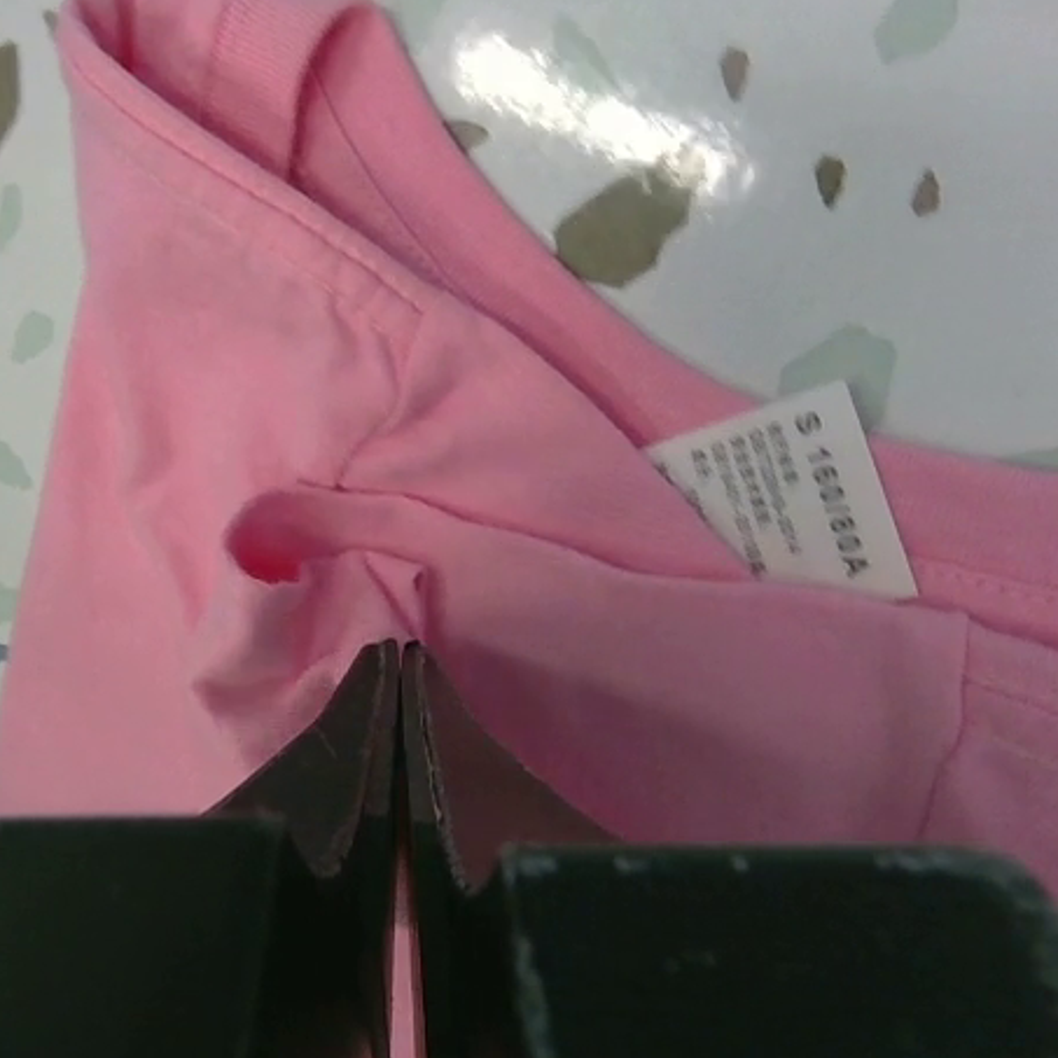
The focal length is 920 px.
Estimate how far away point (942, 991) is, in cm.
3.0
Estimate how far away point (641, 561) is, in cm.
13.7
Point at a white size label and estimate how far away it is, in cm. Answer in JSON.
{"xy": [788, 507], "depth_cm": 13.0}
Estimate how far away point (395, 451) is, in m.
0.146
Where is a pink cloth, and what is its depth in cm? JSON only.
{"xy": [206, 449], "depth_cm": 16.4}
